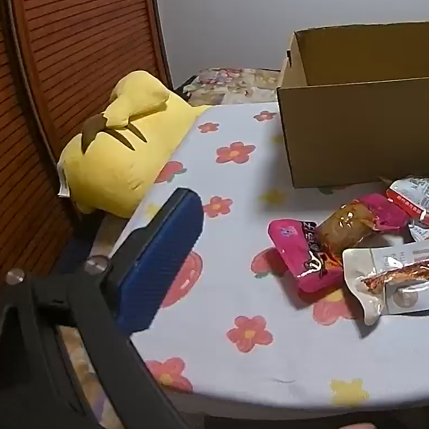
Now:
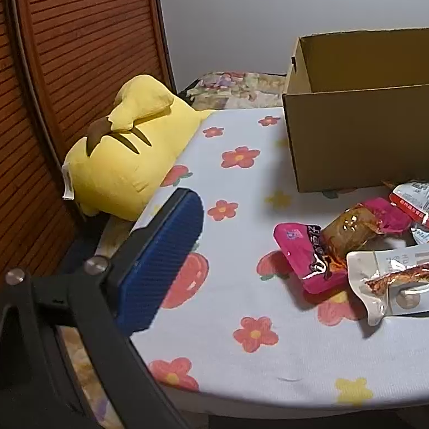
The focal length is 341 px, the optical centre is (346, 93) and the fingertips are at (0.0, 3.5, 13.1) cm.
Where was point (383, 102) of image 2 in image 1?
[379, 95]
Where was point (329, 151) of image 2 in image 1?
[324, 146]
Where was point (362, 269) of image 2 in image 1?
[358, 267]
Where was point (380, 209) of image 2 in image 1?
[376, 205]
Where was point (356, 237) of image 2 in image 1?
[352, 234]
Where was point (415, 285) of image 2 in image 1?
[413, 284]
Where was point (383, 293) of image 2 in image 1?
[380, 292]
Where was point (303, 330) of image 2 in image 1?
[298, 329]
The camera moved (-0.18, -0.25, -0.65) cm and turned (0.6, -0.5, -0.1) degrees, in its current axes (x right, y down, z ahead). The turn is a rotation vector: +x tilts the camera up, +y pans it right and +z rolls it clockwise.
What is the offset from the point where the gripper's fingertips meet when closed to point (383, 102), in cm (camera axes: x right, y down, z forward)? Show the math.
In image 1: (379, 95)
Lens distortion: small
Without the rotation = (379, 95) rotated by (-0.6, 0.5, 0.1) degrees = (382, 99)
Shift in y = 99 - 102 = -3 px, too small to triangulate
Depth: about 32.9 cm
Right of the camera = (x - centre x) * depth / focal length = (383 - 346) * 32.9 / 341 = 3.6 cm
Down from the camera = (y - centre y) * depth / focal length = (102 - 93) * 32.9 / 341 = 0.9 cm
Offset = (right, down, depth) - fingertips = (3.6, 0.9, 32.9) - (0.0, 3.5, 13.1) = (3.6, -2.6, 19.8) cm
Between the fingers? no
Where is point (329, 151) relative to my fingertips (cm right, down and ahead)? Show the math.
In image 1: (324, 146)
Lens distortion: small
Without the rotation = (324, 146) rotated by (-0.6, 0.5, 0.1) degrees = (327, 150)
Shift in x = 327 - 329 = -2 px, too small to triangulate
Depth: about 35.0 cm
Right of the camera: about -1.8 cm
Down from the camera: about 6.1 cm
Offset = (right, down, depth) - fingertips = (-1.8, 6.1, 35.0) - (0.0, 3.5, 13.1) = (-1.8, 2.6, 21.9) cm
Between the fingers? no
